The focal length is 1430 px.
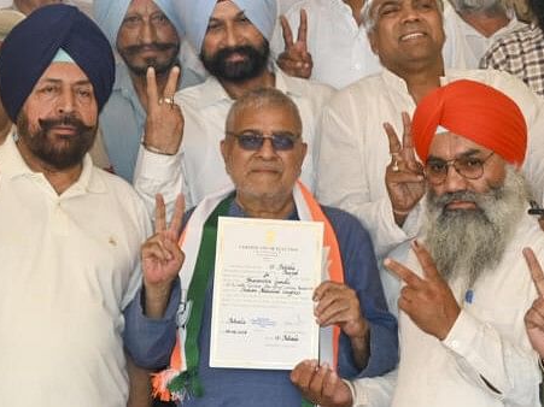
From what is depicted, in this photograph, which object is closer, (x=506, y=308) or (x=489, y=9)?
(x=506, y=308)

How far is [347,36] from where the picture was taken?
5976mm

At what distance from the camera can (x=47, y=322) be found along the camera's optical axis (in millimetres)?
4380

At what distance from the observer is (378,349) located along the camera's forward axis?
4593 mm

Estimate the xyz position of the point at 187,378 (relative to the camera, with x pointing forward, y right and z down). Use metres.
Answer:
(4.55, -0.27, 0.56)

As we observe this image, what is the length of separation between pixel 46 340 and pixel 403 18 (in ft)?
5.96

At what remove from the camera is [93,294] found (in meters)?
4.49

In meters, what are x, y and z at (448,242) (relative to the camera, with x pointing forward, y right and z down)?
(4.56, 0.56, 0.12)

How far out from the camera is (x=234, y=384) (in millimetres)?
4526

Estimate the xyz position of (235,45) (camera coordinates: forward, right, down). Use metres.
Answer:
(5.36, -0.14, -0.59)

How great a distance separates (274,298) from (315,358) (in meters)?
0.23

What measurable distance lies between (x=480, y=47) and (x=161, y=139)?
183cm

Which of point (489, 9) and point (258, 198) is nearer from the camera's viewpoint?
point (258, 198)

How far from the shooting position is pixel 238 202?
4823 millimetres

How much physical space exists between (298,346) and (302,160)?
670 mm

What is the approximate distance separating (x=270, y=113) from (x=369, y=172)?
1.73ft

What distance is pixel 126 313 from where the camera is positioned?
182 inches

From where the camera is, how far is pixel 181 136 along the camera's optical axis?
4.92m

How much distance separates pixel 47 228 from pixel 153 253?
37cm

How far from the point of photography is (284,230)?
15.1ft

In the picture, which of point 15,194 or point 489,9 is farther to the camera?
point 489,9
